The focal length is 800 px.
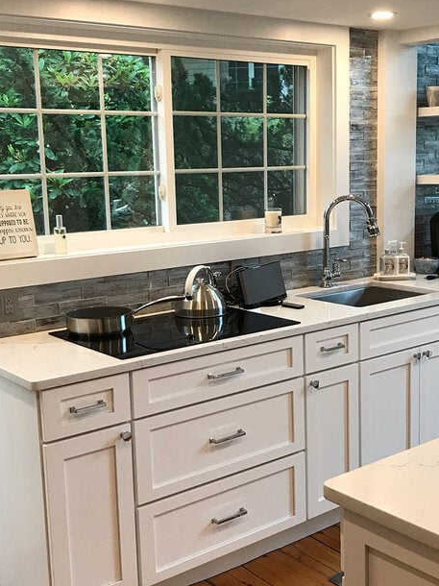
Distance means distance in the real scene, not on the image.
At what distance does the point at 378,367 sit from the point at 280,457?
2.01 feet

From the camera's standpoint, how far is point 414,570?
1.35 meters

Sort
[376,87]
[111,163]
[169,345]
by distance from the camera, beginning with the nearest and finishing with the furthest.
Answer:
[169,345], [111,163], [376,87]

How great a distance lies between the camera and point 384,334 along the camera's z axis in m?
3.29

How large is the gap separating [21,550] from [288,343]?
1.16m

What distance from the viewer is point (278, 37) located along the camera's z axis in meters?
3.55

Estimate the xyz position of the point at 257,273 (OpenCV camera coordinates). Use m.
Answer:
(0.16, -0.08, 3.38)

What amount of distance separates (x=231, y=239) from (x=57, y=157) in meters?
0.82

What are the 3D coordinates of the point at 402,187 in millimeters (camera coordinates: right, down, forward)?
(945, -544, 4123)

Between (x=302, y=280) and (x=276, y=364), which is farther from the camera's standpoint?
(x=302, y=280)

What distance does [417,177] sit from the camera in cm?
418

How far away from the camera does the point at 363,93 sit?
12.9 ft

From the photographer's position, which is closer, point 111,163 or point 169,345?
point 169,345

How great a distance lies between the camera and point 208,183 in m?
3.57

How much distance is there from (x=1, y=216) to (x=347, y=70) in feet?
6.02

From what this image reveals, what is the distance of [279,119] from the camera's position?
381 centimetres

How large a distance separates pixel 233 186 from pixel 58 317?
3.57 feet

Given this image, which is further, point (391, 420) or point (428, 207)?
point (428, 207)

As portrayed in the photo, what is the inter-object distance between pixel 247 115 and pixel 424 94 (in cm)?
110

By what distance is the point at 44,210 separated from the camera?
313cm

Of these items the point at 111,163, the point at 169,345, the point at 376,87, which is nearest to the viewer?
the point at 169,345

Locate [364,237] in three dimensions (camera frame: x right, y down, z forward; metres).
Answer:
(0.74, -0.28, 4.06)

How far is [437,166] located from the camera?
4334 millimetres
